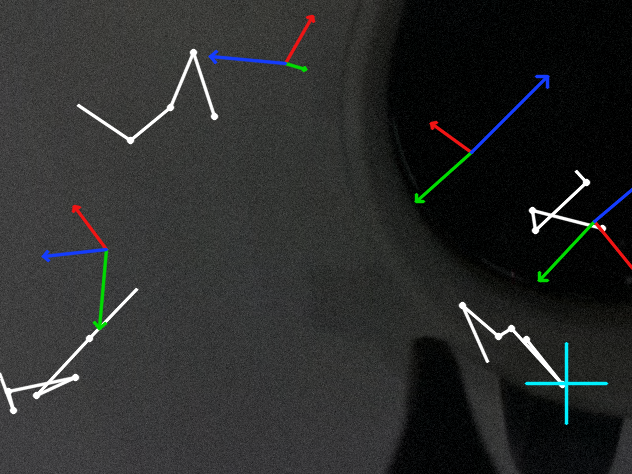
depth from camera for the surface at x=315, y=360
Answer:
22.4 centimeters.
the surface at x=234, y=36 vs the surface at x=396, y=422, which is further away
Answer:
The surface at x=396, y=422.
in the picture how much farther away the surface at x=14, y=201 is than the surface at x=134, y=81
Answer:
3.1 centimeters.
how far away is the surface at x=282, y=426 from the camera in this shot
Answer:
23.3 centimeters.
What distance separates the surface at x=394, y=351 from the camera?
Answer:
21.4 centimeters.
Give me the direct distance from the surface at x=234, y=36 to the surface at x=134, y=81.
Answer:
4.0 centimeters.
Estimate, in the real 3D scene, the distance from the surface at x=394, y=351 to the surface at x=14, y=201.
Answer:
15.8 centimeters.
